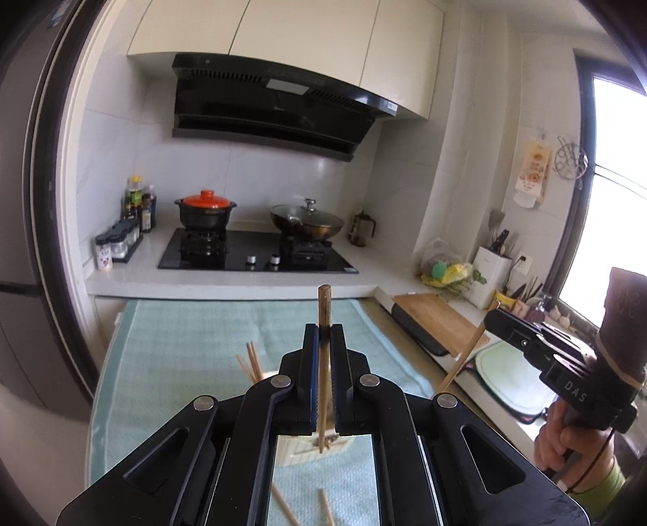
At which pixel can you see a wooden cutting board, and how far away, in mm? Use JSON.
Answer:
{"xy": [440, 323], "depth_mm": 715}

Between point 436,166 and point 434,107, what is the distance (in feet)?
1.00

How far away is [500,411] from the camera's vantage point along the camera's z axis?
1.367 ft

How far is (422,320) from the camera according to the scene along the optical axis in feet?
2.38

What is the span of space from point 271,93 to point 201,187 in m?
0.55

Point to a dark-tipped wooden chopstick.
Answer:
(323,356)

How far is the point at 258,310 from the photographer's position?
728mm

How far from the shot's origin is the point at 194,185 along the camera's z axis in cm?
104.4

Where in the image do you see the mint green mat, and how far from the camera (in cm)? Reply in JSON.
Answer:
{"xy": [182, 364], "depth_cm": 47.1}

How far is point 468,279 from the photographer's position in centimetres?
94.8

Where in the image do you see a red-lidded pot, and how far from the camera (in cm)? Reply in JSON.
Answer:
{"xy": [206, 211], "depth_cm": 81.1}

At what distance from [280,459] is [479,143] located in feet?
4.27

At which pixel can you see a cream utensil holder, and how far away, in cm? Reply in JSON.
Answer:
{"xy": [311, 445], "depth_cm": 30.2}

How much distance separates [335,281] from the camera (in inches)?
35.56

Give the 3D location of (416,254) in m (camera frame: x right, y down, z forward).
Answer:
(0.433, -0.060, 1.080)

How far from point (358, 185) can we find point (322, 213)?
1.501 feet

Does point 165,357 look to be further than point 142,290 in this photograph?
No

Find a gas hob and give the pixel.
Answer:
[259, 252]

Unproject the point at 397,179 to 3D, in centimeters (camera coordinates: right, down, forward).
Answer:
(38.1, -44.1, 115.9)

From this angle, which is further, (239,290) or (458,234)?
(458,234)

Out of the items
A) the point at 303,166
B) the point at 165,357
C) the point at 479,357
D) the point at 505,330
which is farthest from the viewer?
the point at 303,166

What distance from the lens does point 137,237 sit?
31.69 inches

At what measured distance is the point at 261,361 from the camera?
0.55 m
